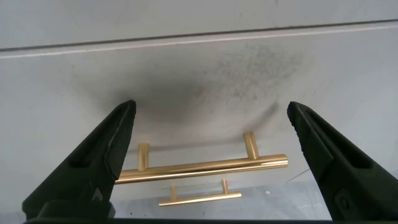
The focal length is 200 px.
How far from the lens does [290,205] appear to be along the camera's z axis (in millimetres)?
567

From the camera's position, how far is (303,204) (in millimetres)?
566

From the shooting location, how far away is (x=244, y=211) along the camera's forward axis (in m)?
0.563

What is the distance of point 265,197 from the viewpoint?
0.585 metres

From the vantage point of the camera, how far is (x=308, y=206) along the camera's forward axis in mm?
563

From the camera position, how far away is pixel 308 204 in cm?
56.6

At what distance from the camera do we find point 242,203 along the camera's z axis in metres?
0.578
